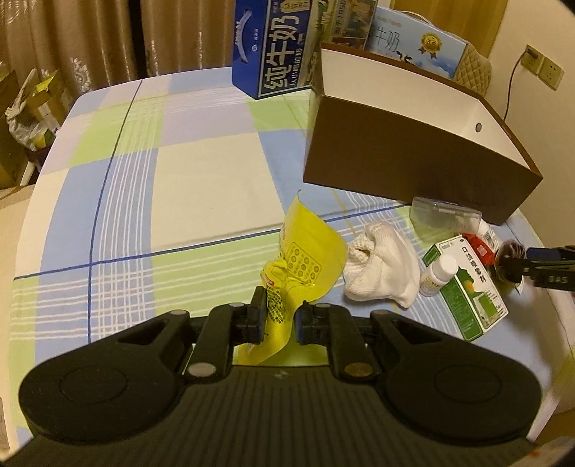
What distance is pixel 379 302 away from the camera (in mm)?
240

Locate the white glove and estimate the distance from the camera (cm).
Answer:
(381, 269), 21.3 cm

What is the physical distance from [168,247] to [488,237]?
39.5 cm

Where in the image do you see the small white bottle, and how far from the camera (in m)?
(438, 275), 0.223 m

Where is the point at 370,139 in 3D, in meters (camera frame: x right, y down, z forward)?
(0.094, -0.092, 0.259)

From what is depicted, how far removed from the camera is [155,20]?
91.7 cm

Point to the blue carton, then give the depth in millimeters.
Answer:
[273,47], 366 millimeters

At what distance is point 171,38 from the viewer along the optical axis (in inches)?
41.40

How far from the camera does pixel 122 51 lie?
3.141ft

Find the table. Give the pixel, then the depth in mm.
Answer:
(201, 187), 303 mm

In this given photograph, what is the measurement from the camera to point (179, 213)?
0.278 m

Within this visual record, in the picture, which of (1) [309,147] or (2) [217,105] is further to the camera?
(2) [217,105]

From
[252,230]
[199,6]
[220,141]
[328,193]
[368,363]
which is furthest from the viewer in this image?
[199,6]

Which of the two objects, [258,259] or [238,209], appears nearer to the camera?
[258,259]

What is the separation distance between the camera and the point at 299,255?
0.429 feet

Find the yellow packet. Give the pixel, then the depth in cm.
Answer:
(306, 259), 13.0 cm

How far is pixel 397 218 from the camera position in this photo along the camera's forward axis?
311 mm

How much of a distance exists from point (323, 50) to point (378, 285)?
39.4 centimetres

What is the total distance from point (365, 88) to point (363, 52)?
0.244 feet

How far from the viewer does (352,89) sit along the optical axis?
0.439 metres

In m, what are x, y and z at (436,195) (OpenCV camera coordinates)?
(0.202, -0.042, 0.305)

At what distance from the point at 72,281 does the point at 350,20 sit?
609mm
